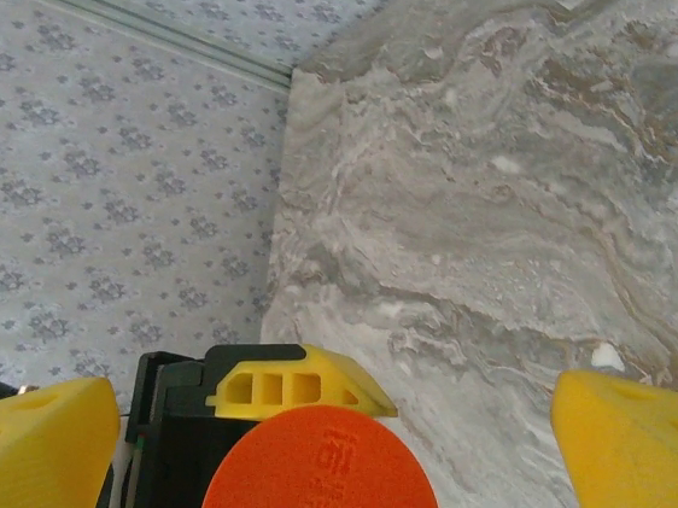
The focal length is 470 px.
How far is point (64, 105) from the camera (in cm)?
67.5
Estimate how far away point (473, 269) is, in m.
0.434
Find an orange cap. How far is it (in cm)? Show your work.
Position in the image: (316, 456)
Edges: (226, 456), (413, 456)
Span in the image = 413 - 226 = 187 px
Real span: about 3.9 cm
Distance from the camera = focal length * real span / span in the image = 470 * 3.9 / 187 = 9.8 cm
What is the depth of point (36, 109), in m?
0.655
